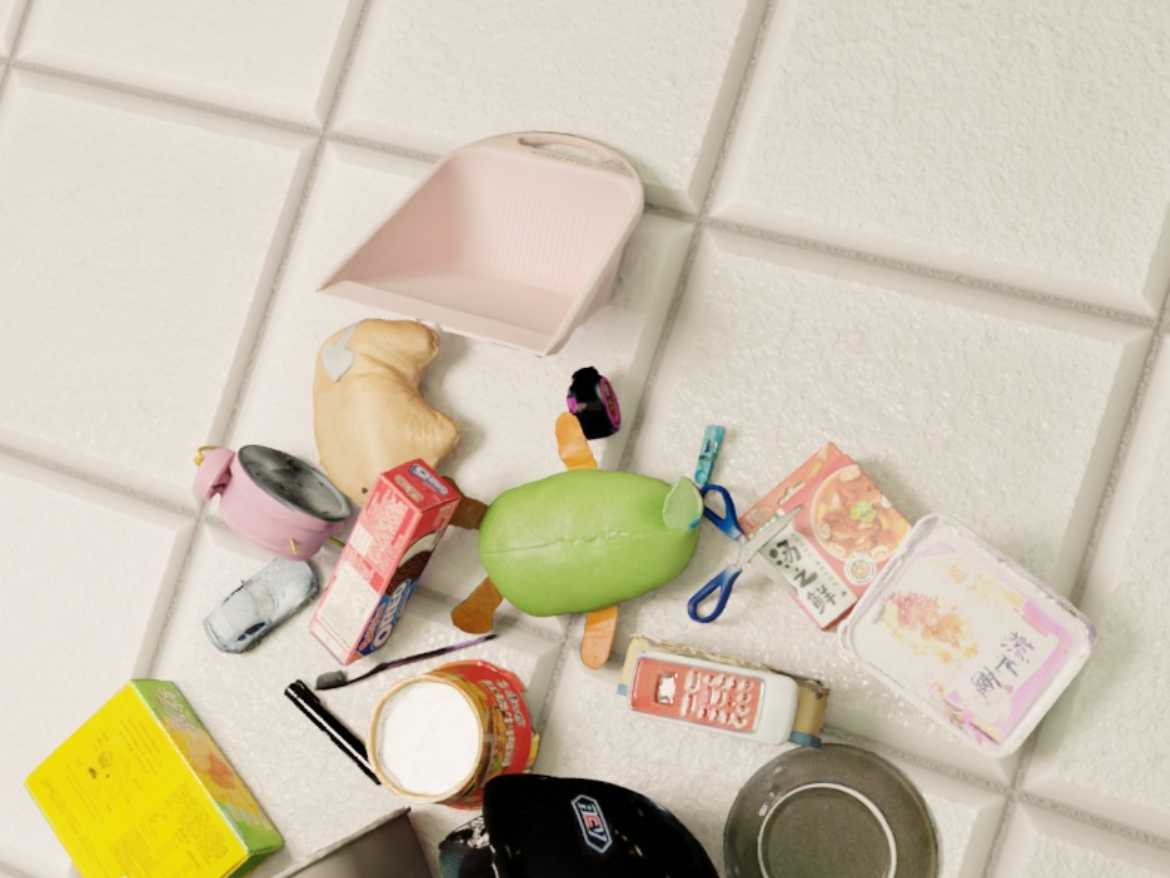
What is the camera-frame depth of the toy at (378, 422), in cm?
125.7
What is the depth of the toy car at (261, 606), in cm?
130.2
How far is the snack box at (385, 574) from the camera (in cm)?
120.7
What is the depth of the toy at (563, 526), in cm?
118.9
